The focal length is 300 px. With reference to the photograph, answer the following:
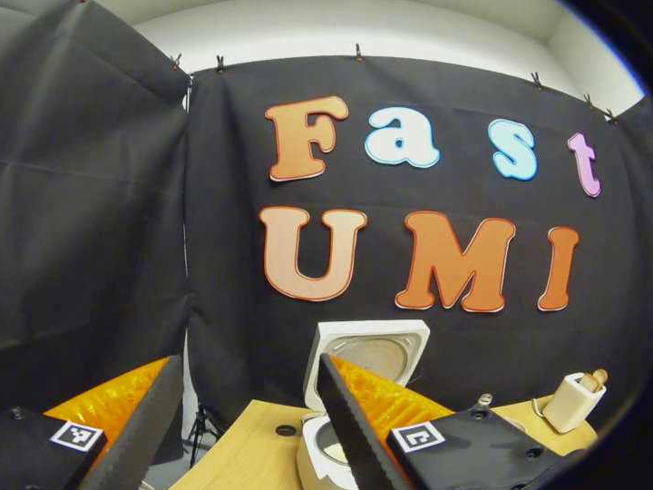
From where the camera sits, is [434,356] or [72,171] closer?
[72,171]

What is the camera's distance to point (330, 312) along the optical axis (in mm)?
849

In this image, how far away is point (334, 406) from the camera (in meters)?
0.117

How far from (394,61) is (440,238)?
2.323ft

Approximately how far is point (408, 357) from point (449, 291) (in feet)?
1.094

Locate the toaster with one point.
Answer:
(571, 402)

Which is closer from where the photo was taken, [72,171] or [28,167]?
[28,167]

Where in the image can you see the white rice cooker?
(329, 475)

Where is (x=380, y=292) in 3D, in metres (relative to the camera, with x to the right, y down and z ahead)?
(0.160, 0.153, 0.818)

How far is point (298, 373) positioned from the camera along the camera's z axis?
34.26 inches

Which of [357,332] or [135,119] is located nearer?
[357,332]

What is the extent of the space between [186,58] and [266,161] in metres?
0.711

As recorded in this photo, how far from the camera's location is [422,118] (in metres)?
0.812

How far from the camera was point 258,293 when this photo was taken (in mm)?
915

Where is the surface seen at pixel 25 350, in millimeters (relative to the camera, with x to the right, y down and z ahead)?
(-566, 254, 297)

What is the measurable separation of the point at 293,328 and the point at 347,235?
36.9cm

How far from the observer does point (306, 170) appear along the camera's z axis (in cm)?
86.0

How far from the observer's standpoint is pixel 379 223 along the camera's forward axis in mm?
820

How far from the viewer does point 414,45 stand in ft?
2.729
